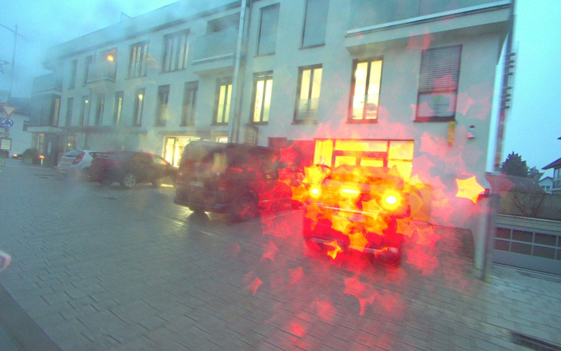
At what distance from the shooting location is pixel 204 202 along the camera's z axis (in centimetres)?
706

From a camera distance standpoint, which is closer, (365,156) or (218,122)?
(365,156)

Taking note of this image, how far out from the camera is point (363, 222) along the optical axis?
4722 millimetres

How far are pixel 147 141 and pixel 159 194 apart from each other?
860cm

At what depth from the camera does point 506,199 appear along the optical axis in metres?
22.6

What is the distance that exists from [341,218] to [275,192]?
3972 mm

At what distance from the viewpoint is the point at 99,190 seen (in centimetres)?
1100

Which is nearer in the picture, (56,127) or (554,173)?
(56,127)

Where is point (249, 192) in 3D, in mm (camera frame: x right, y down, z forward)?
(-845, 236, 7577)

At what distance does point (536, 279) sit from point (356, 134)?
22.0ft

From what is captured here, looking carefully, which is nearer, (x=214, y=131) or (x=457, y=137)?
(x=457, y=137)

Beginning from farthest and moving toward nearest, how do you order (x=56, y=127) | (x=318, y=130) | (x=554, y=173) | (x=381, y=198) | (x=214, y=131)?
(x=554, y=173)
(x=56, y=127)
(x=214, y=131)
(x=318, y=130)
(x=381, y=198)

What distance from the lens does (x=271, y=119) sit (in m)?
13.3

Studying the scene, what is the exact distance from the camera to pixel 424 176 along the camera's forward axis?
9834mm

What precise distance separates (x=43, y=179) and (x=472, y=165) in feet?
56.7

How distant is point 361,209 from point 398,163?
264 inches

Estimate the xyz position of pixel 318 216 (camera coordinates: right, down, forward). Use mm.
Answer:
(674, 575, 5279)

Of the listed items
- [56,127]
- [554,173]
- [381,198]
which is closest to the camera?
[381,198]

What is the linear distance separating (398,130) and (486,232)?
5.48 meters

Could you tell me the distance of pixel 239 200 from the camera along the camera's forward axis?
720 centimetres

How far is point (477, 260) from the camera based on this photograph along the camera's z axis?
5.64 m

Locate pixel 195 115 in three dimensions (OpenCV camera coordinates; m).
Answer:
(-4.76, -3.58, 15.82)

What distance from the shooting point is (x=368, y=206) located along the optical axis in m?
4.76
